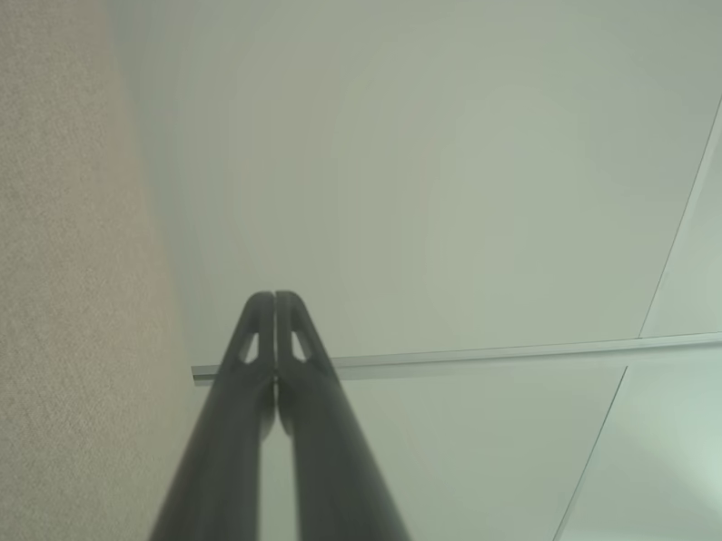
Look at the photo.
The depth of the point at (550, 141) is 79.2 cm.
The depth of the point at (654, 304) is 98.9 cm.
In the real scene, the point at (539, 238) and the point at (458, 205) are separated by 17.2 cm, point to point.
Of the two, the point at (266, 127) and the point at (36, 299), the farther is the point at (266, 127).
In this image, the depth of the point at (539, 238) is roughly 88.2 cm.
